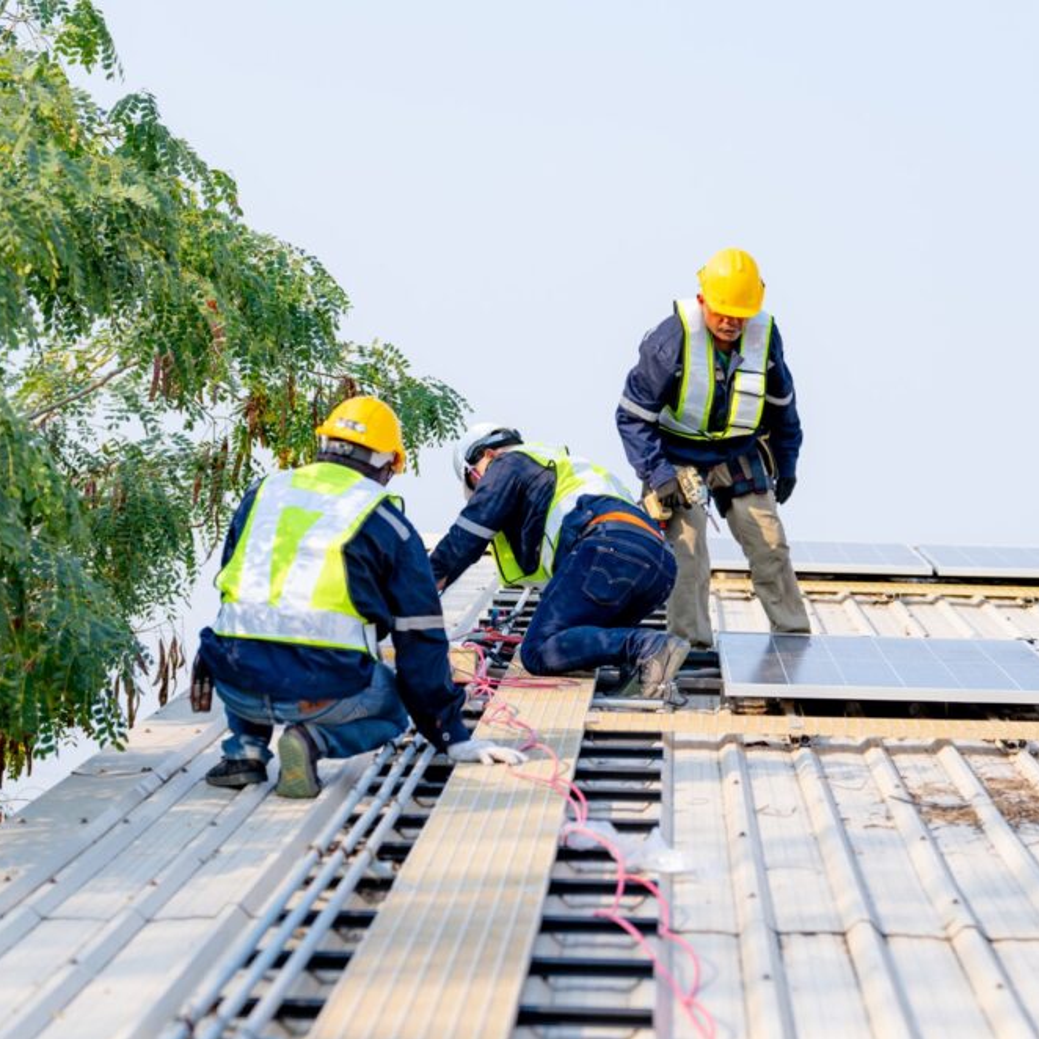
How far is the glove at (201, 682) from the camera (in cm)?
975.0
